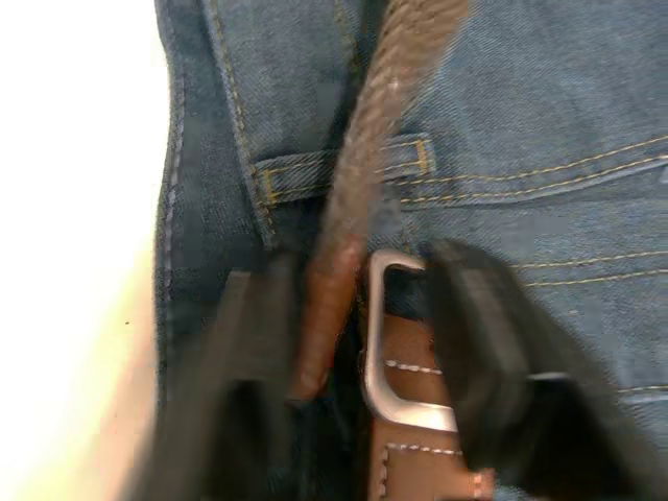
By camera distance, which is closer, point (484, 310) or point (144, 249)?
point (484, 310)

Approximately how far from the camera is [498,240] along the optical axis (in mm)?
123

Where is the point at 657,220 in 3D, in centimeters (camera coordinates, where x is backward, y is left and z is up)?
(-13.0, -10.5, 0.8)

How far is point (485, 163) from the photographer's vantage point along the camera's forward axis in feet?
0.421

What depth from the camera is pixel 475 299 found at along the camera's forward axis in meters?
0.069

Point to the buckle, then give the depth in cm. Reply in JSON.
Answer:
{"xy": [375, 344], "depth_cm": 9.2}

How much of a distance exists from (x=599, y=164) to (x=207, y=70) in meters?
0.131

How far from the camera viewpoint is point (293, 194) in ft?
0.369

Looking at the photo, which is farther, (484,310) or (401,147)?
(401,147)

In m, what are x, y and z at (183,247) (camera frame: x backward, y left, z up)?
(-0.112, 0.041, -0.001)

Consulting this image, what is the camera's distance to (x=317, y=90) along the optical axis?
12.4cm

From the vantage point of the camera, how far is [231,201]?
0.115 metres

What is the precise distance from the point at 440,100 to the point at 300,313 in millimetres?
87

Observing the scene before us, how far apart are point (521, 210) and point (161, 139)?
11.3 cm

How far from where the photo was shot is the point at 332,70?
0.126 meters

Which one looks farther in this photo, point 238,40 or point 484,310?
point 238,40

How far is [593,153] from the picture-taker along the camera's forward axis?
13.4 centimetres

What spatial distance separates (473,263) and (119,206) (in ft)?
0.329
